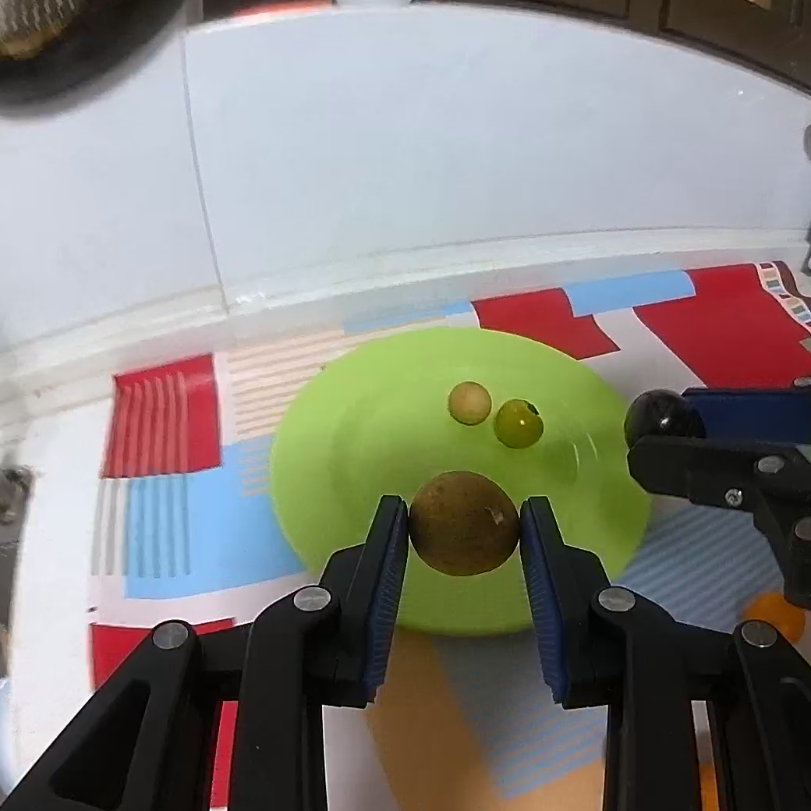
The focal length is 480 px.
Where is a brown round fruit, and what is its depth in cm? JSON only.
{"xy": [462, 522], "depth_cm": 10.6}
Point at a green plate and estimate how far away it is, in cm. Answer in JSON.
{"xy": [366, 430], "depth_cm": 28.7}
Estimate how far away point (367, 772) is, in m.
0.151
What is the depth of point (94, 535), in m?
0.203
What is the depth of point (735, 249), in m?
0.469
